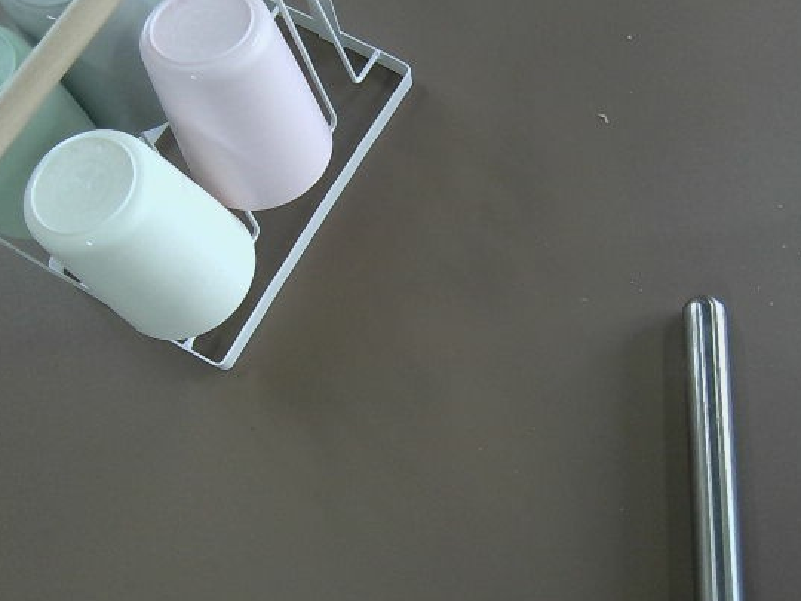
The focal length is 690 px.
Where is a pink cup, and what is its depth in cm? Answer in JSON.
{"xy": [238, 100], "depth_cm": 29.5}
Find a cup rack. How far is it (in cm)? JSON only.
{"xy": [362, 63], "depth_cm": 46.5}
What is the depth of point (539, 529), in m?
0.390
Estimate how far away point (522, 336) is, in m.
0.417
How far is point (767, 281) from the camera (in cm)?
41.9
